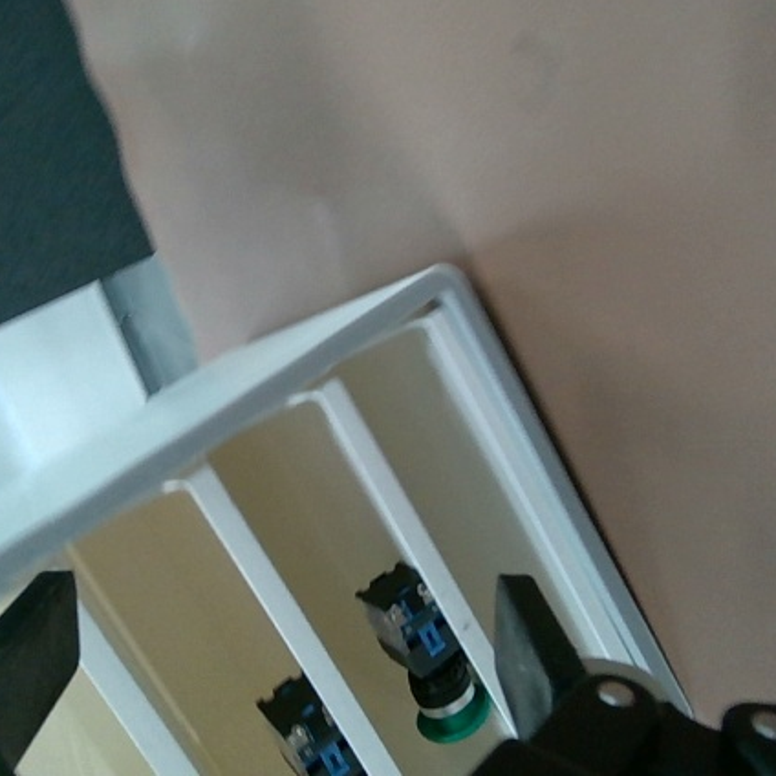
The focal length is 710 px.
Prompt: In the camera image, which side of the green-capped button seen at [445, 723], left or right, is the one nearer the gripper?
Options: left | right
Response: left

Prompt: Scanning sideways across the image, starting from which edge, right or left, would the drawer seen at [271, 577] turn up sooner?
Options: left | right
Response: left

